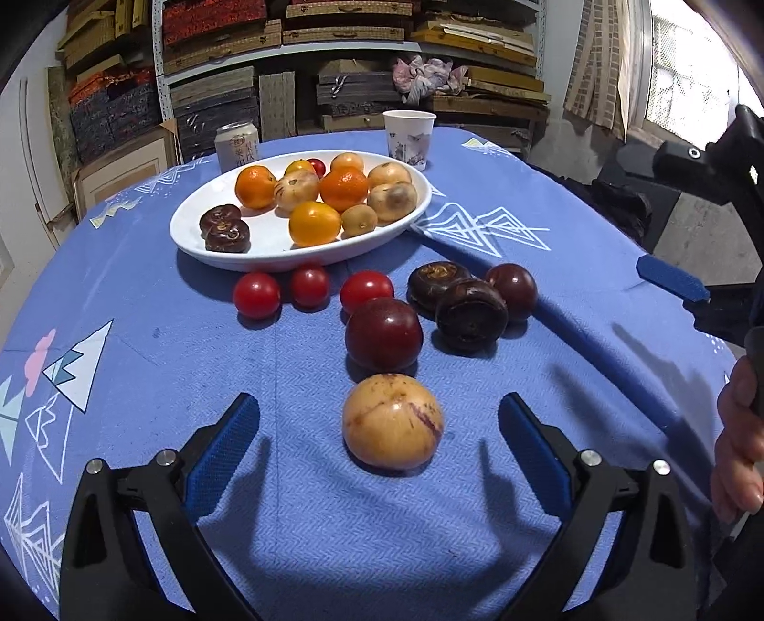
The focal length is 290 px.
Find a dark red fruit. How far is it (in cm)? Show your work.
Pixel: (383, 333)
Opposite edges: (345, 335), (423, 335)
Apparent size = 423 - 345 = 78 px
True size ≈ 3.9 cm
Distance = focal length * true size / apparent size = 290 * 3.9 / 78 = 14.5 cm
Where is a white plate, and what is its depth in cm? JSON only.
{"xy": [271, 244], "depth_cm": 23.0}
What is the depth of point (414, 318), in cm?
14.3
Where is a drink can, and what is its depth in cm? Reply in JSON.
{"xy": [237, 141], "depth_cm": 31.4}
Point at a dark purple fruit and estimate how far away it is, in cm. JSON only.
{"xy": [513, 281], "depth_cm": 16.3}
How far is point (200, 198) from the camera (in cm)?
26.4
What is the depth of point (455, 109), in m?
1.071
